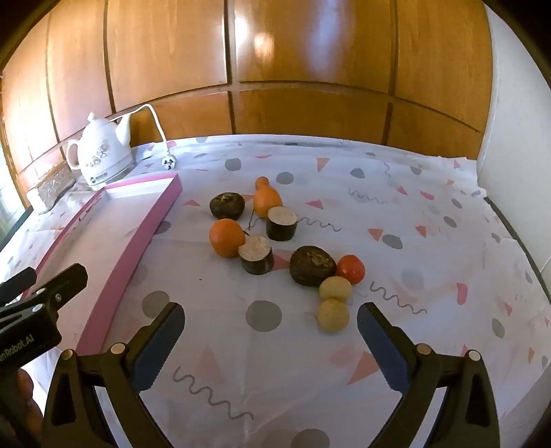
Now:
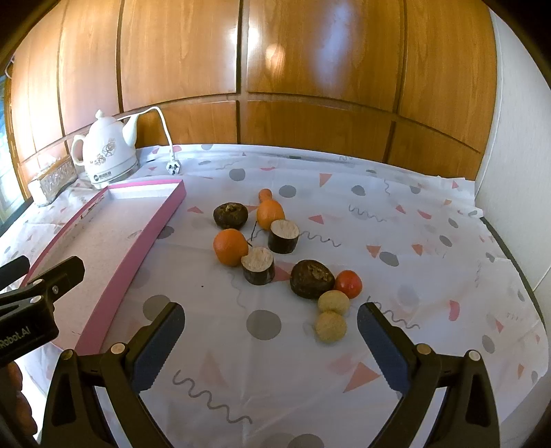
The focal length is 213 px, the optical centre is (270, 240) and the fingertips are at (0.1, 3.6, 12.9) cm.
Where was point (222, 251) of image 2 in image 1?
[218, 242]
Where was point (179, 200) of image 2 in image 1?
[175, 195]
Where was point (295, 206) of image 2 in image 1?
[293, 193]
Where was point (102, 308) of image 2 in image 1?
[101, 307]
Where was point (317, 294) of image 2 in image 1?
[318, 282]
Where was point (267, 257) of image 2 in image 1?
[264, 246]
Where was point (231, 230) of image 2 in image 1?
[227, 220]
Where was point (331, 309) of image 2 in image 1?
[333, 296]
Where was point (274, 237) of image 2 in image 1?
[272, 225]
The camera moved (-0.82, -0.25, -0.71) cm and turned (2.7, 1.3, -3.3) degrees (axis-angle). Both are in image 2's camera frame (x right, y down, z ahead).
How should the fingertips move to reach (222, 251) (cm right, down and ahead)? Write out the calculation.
Same point in image 1: (218, 242)
Lens distortion: small
Without the rotation = (218, 242) rotated by (-2.7, -1.3, 3.3) degrees = (212, 249)
Disparity in x = 212 - 222 = -10 px
Pixels from centre = 212 - 270 = -58 px
Depth = (focal length * move right - pixels from centre * move ahead) / disparity = (213 * (-0.82) - (-58) * (-0.71)) / (-10) = (-174.66 - 41.18) / (-10) = -215.84 / (-10) = 21.6 cm
Right of the camera = (x - centre x) * depth / focal length = (222 - 270) * 21.6 / 213 = -4.9 cm
Down from the camera = (y - centre y) * depth / focal length = (251 - 240) * 21.6 / 213 = 1.1 cm
From the fingertips = (right, down, depth) - fingertips = (-4.9, 1.1, 21.6) - (0.1, 3.6, 12.9) = (-5.0, -2.5, 8.7) cm
Between the fingers? no
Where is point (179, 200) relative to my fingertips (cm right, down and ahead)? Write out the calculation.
Same point in image 1: (175, 195)
Lens distortion: small
Without the rotation = (175, 195) rotated by (-2.7, -1.3, 3.3) degrees = (173, 199)
Disparity in x = 173 - 179 = -6 px, too small to triangulate
Depth ≈ 31.1 cm
Right of the camera ≈ -14.4 cm
Down from the camera ≈ -6.3 cm
From the fingertips = (right, down, depth) - fingertips = (-14.4, -6.3, 31.1) - (0.1, 3.6, 12.9) = (-14.5, -9.9, 18.2) cm
Between the fingers? no
